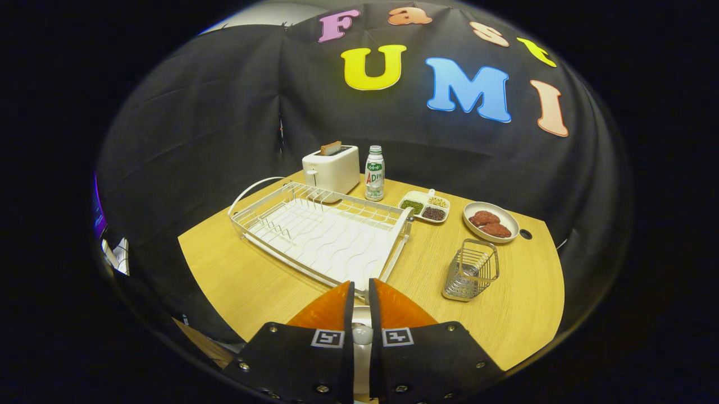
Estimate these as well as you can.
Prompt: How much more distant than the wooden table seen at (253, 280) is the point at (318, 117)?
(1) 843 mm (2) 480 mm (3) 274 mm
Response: 2

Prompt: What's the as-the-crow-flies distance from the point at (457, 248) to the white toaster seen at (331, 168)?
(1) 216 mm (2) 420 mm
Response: 2

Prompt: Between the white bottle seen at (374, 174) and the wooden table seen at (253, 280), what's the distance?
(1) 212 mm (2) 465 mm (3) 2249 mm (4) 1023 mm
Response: 2

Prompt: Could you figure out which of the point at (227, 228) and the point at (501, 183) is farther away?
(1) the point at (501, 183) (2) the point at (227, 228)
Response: 1

